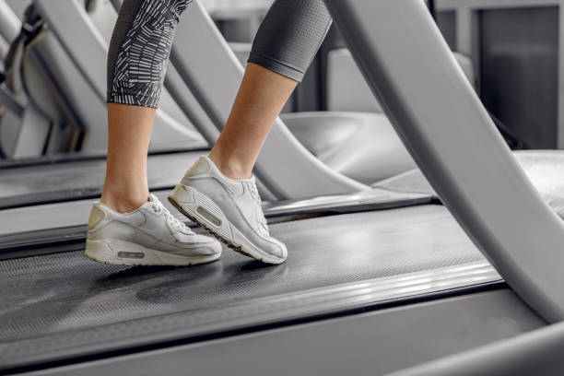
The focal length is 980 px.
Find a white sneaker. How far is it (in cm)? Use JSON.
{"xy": [146, 238], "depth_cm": 194.1}
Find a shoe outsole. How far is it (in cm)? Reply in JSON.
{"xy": [147, 259], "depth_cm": 197.0}
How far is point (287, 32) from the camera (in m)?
1.959
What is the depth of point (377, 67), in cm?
167.0
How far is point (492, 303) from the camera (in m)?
1.834
